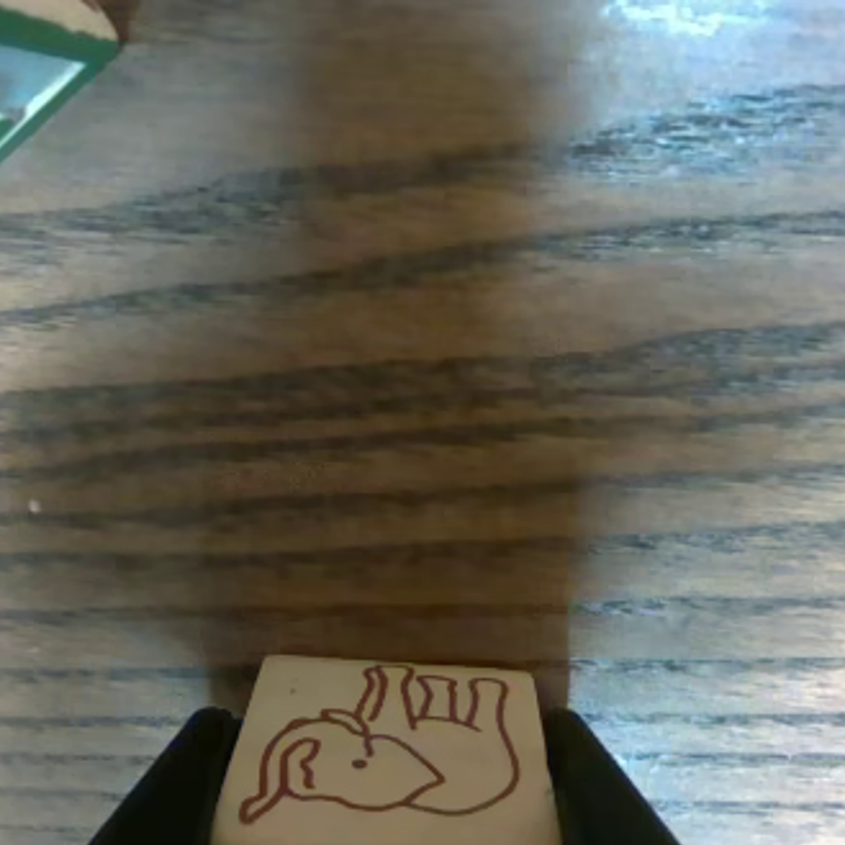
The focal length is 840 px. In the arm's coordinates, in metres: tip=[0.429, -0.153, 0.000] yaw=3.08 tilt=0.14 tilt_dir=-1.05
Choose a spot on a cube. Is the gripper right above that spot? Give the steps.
Cube: pixel (389, 807)
Going straight down, the gripper lands at: (360, 729)
Error right in the image ≈ 0.004 m
Error up in the image ≈ 0.009 m, after correcting for the viewing angle (in raw pixels, the point is below the landing spot)
Image right, in the arm's axes = (cos(yaw), sin(yaw)) = (cos(3.08), sin(3.08)) = (-0.998, 0.062)
Image up, in the arm's axes = (-sin(yaw), cos(yaw)) = (-0.062, -0.998)
Move = error right × image right + error up × image up = 0.004 × (-0.998, 0.062) + 0.009 × (-0.062, -0.998) = (-0.005, -0.009) m
Target = tip + move = (0.429, -0.153) + (-0.005, -0.009) = (0.424, -0.162) m
Length of the move = √((-0.005)² + (-0.009)²) = 0.010 m
Lined up (within 0.02 m)? 0.010 < 0.02, so yes
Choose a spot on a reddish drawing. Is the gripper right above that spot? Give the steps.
Reddish drawing: pixel (371, 756)
Going straight down, the gripper lands at: (360, 729)
Error right in the image ≈ 0.002 m
Error up in the image ≈ 0.010 m, after correcting for the viewing angle (in raw pixels, the point is below the landing spot)
Image right, in the arm's axes = (cos(yaw), sin(yaw)) = (cos(3.08), sin(3.08)) = (-0.998, 0.062)
Image up, in the arm's axes = (-sin(yaw), cos(yaw)) = (-0.062, -0.998)
Move = error right × image right + error up × image up = 0.002 × (-0.998, 0.062) + 0.010 × (-0.062, -0.998) = (-0.003, -0.010) m
Target = tip + move = (0.429, -0.153) + (-0.003, -0.010) = (0.426, -0.163) m
Length of the move = √((-0.003)² + (-0.010)²) = 0.010 m
Lined up (within 0.02 m)? 0.010 < 0.02, so yes
